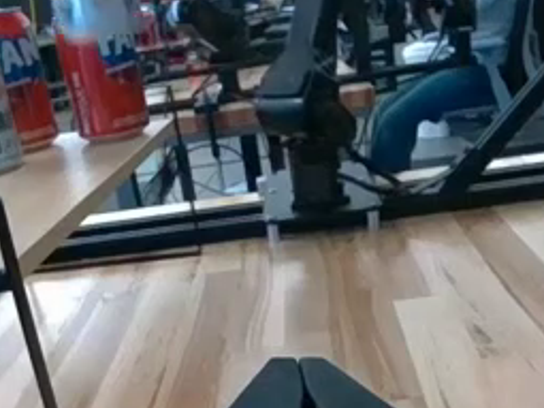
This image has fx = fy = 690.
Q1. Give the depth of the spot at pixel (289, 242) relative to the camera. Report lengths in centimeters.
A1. Around 73.8 cm.

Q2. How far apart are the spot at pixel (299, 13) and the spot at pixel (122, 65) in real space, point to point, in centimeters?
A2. Around 23.4 cm.

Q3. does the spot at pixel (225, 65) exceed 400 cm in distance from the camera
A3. No.

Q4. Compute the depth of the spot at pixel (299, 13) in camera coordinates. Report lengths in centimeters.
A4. Around 75.4 cm.

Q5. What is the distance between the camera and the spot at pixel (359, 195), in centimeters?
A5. Around 77.7 cm.

